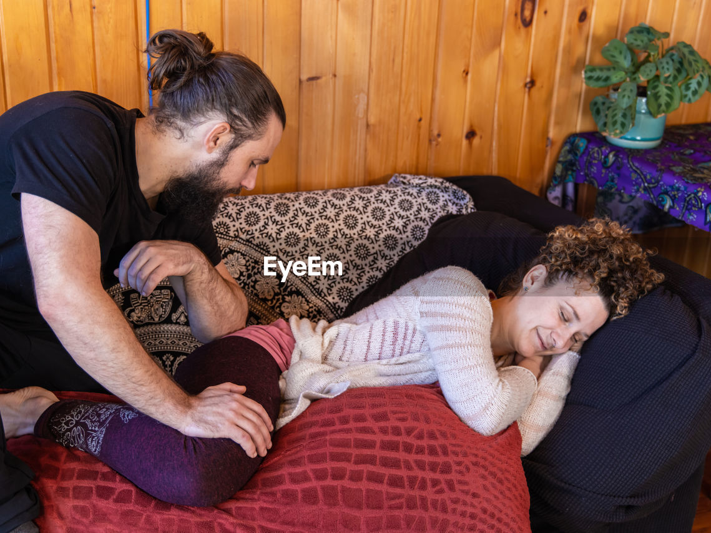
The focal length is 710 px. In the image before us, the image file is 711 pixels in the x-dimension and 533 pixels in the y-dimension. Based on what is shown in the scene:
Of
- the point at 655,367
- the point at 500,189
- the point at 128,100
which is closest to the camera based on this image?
the point at 655,367

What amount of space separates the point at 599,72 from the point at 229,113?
1.34 meters

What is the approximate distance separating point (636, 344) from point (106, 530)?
1091 millimetres

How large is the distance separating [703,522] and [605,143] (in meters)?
1.19

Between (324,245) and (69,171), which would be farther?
(324,245)

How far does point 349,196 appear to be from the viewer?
2.02m

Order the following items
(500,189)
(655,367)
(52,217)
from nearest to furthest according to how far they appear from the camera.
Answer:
(52,217) → (655,367) → (500,189)

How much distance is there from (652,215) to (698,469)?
1142 mm

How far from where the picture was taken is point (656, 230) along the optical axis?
258 centimetres

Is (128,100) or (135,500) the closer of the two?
(135,500)

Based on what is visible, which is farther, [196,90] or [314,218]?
[314,218]

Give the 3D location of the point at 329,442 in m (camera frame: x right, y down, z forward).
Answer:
(-0.05, 0.31, 1.27)

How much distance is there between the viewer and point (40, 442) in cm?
126

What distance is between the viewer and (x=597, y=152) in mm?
2340

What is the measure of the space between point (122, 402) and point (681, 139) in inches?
77.6

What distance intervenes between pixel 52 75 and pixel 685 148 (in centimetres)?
189

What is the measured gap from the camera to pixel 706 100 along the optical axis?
263 cm

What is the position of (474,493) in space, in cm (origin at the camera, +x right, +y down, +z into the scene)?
(21, 40, 124)

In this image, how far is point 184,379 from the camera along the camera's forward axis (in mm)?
1418

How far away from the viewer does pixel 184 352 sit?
172 cm

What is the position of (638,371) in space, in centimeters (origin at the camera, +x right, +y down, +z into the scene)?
(60, 22, 149)

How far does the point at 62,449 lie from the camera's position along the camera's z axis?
48.3 inches

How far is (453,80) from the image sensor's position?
2.22m
